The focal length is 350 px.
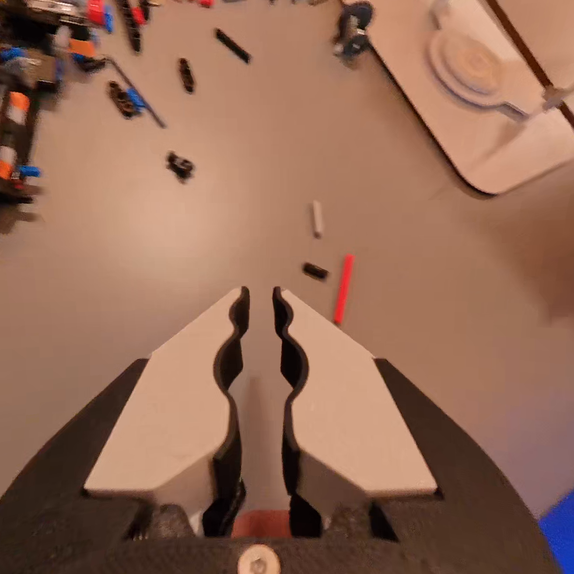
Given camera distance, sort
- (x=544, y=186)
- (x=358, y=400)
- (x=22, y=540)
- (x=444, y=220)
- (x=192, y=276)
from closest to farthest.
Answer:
(x=22, y=540) → (x=358, y=400) → (x=192, y=276) → (x=444, y=220) → (x=544, y=186)

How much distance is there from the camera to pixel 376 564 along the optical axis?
4.7cm

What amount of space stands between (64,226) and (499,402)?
276 mm

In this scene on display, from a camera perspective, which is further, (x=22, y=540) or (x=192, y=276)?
(x=192, y=276)

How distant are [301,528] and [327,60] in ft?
1.060

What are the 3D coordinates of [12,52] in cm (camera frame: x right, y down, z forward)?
(-13.7, -11.5, 18.0)

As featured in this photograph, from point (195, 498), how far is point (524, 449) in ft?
0.777

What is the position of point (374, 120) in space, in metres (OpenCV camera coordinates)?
(0.065, -0.124, 0.291)

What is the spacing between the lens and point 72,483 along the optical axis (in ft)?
0.189

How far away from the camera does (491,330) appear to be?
250 millimetres

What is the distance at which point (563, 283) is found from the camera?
11.55 inches

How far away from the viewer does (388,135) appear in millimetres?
290

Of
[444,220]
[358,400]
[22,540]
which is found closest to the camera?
[22,540]

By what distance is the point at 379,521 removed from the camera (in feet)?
0.189

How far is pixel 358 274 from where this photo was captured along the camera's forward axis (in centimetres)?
23.0

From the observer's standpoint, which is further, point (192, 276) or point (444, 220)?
point (444, 220)

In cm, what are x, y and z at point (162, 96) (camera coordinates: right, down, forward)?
(-8.0, -11.7, 23.1)

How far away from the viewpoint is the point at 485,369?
235 millimetres

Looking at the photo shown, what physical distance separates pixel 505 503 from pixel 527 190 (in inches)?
12.97

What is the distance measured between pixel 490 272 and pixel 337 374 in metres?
0.229

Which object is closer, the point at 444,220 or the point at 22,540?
the point at 22,540

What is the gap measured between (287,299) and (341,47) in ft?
0.871

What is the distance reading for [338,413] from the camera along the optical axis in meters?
0.077
